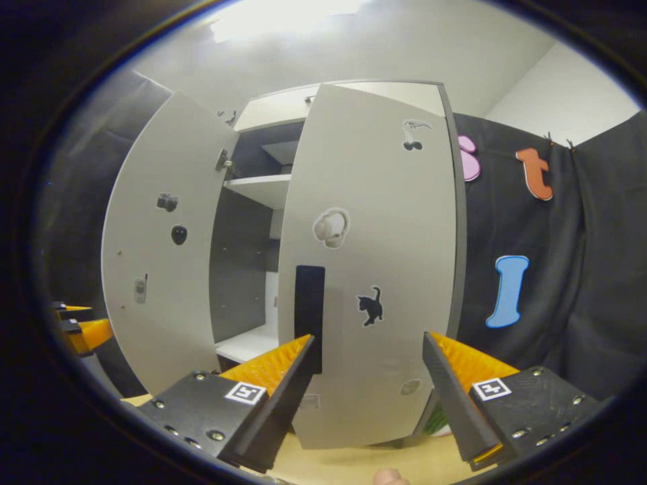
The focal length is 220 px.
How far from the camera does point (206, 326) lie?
1.313 feet

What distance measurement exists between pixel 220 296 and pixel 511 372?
1.780ft

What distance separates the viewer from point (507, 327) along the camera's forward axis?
1.749 ft

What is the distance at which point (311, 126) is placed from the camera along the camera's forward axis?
0.265m

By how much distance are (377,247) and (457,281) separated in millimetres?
157

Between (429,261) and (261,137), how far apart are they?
517 millimetres

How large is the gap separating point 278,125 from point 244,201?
0.772 feet

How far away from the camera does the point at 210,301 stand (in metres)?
0.435

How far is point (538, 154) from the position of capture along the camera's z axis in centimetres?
49.1

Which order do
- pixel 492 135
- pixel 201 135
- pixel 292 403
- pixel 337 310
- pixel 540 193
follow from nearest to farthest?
pixel 292 403, pixel 337 310, pixel 201 135, pixel 540 193, pixel 492 135

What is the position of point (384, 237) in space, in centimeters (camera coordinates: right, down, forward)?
(8.1, -0.8, 27.8)

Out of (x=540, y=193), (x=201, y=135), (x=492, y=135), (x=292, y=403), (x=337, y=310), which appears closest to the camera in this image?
(x=292, y=403)

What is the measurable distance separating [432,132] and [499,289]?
25.63 inches

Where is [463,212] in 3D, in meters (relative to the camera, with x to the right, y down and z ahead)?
(0.226, -0.058, 0.296)

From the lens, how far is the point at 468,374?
0.069 meters

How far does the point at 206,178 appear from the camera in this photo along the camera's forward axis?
39.7cm

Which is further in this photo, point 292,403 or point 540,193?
point 540,193

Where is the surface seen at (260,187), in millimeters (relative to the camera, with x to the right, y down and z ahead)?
(-149, -142, 471)

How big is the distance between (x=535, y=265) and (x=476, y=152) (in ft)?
1.776

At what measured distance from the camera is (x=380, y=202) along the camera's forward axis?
279mm

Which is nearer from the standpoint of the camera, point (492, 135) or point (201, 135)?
point (201, 135)

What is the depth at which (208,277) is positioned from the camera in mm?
429
